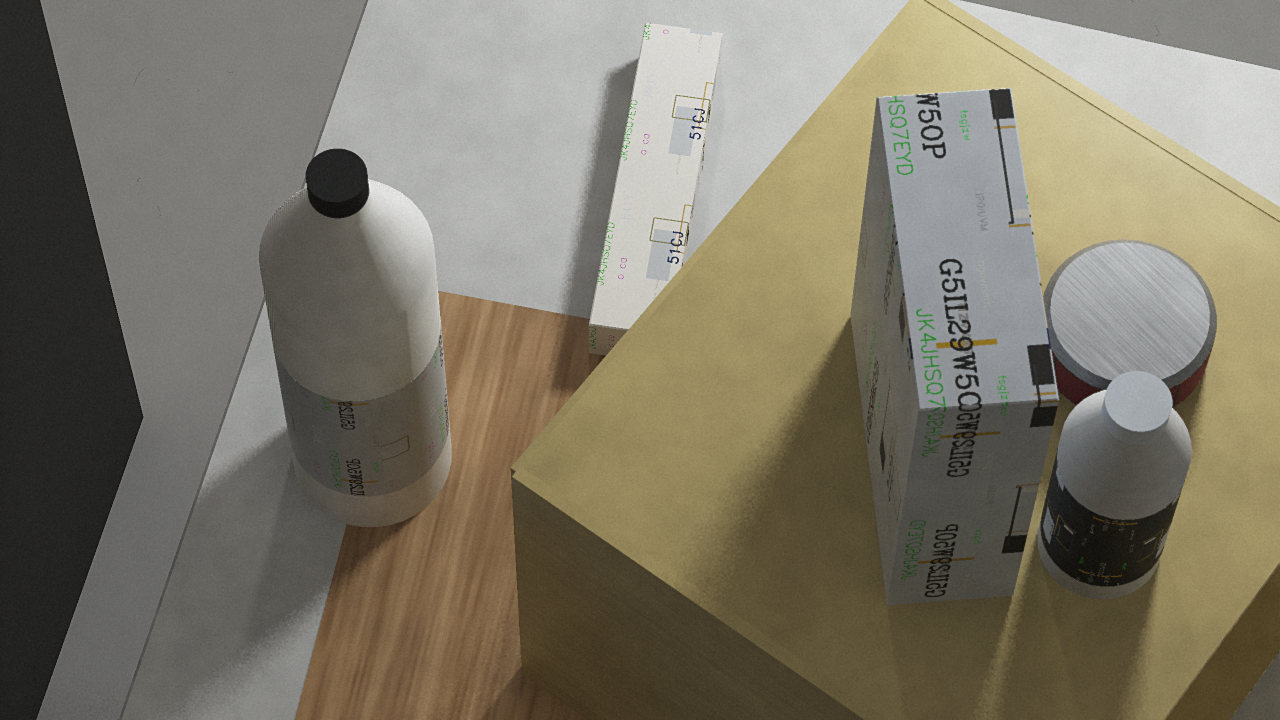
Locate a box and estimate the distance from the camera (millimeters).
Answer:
(951, 345), 1621 millimeters

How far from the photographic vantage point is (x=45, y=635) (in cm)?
295.1

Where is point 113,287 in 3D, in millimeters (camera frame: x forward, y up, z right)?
(3161, 61, -440)

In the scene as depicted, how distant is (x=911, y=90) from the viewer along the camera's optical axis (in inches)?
75.68

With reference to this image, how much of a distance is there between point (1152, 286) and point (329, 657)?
508 millimetres

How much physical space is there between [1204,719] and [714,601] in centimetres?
36.3

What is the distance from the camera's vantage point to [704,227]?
2170mm

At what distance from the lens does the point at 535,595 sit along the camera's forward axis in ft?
6.334

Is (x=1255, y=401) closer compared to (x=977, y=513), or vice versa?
(x=977, y=513)

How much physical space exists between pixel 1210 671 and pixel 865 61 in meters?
0.389

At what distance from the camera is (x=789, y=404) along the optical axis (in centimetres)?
184.0

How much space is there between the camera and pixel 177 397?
3114mm

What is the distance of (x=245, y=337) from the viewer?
3.140 m

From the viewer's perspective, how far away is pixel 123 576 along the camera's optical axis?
304.0 cm

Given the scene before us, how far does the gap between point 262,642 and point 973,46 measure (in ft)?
1.649

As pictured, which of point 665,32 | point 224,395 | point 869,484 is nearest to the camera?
point 869,484

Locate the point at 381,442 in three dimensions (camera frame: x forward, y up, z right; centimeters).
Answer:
(199.0, -4.3, -13.6)

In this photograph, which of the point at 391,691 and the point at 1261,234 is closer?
the point at 1261,234
